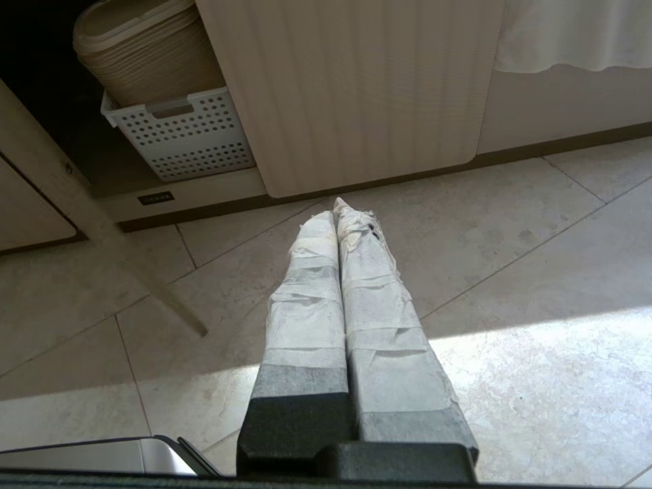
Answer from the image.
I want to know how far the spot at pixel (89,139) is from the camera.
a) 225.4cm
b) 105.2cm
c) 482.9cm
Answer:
b
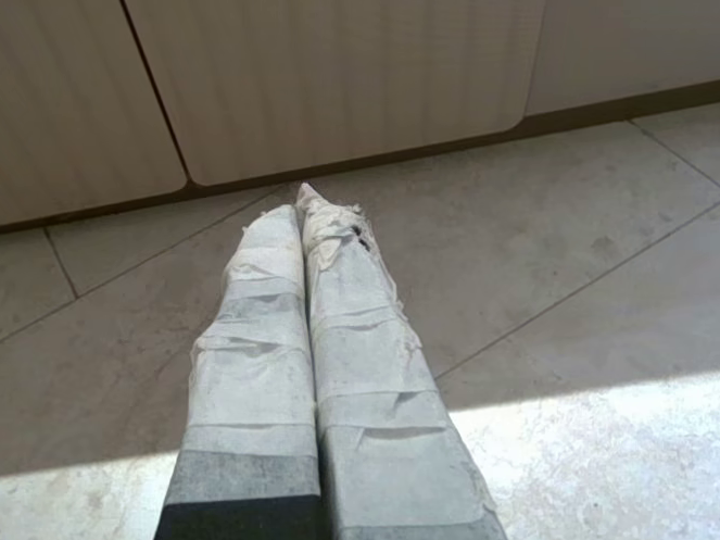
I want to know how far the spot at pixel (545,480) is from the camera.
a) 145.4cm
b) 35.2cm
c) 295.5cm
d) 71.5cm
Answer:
d
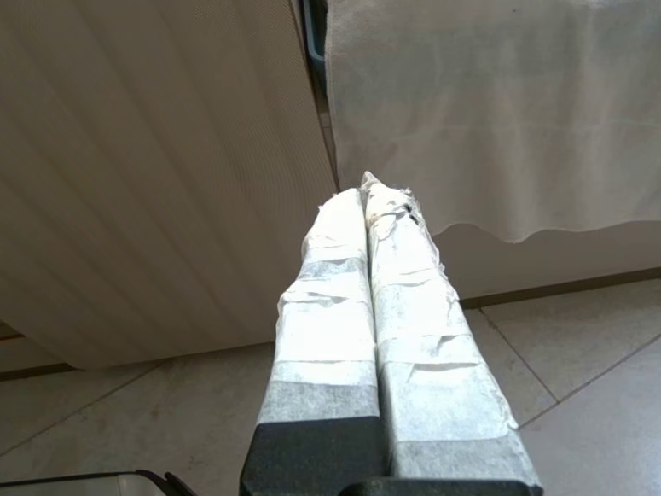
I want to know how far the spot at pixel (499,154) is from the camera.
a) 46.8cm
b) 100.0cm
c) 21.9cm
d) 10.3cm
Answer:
a
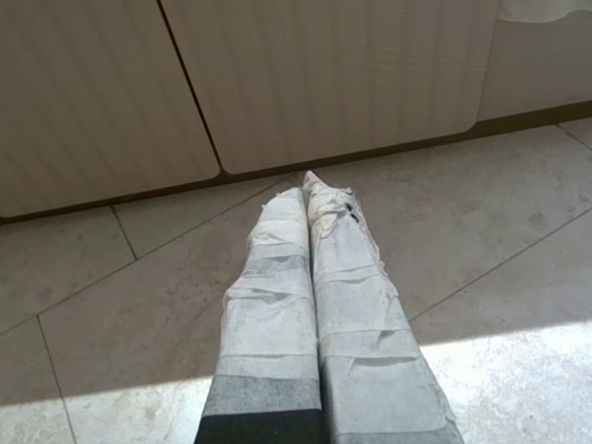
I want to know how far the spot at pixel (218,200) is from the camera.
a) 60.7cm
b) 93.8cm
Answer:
b
